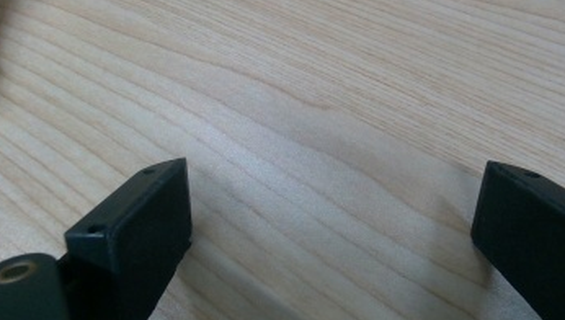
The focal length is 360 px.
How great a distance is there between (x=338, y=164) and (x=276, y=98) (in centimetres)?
3.2

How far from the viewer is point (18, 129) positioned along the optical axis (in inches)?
4.75

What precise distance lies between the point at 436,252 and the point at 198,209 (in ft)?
0.225

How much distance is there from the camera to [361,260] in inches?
3.77

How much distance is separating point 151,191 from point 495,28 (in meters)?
0.139

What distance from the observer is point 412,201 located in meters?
0.103

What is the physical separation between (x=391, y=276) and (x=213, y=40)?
0.105m

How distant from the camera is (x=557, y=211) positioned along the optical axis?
0.064 m

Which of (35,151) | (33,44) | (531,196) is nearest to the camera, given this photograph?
(531,196)

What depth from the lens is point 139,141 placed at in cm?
11.7

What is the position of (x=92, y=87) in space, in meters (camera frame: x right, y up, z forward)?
(-0.067, 0.026, 0.128)

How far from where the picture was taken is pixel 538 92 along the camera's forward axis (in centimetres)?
12.0

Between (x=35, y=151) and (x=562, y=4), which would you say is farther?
(x=562, y=4)

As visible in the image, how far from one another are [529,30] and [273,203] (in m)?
0.122

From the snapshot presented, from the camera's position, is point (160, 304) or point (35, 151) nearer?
point (160, 304)

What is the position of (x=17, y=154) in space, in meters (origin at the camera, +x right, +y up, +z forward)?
(-0.085, 0.002, 0.116)

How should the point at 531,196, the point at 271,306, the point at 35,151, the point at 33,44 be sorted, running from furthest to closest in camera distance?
the point at 33,44 > the point at 35,151 > the point at 271,306 > the point at 531,196

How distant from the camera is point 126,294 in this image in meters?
0.064

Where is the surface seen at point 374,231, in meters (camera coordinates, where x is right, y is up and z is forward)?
(0.026, -0.020, 0.099)

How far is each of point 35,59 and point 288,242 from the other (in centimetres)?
11.7

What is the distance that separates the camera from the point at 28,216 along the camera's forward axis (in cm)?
10.6

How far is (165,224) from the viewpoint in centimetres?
7.7

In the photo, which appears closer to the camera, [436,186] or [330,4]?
[436,186]
